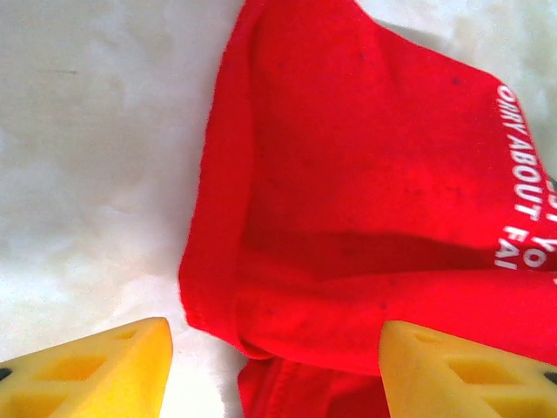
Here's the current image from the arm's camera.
- Give me the range from the camera to the spot at (63, 236). Roughly is fine.
- 121mm
- What is the distance between the camera and the spot at (301, 53)? Roughly is fine.
- 137mm
- What's the range from the camera to the spot at (17, 213)? Roughly is fine.
- 115mm
- What distance is the spot at (38, 114) from the camera at? Roughly is fine.
- 115mm
- Less than 200mm between the lens and the spot at (74, 230)? Return a boolean.
- true
- What's the length of the vector from the spot at (301, 53) to the spot at (74, 230)? Roughly is fine.
- 110mm
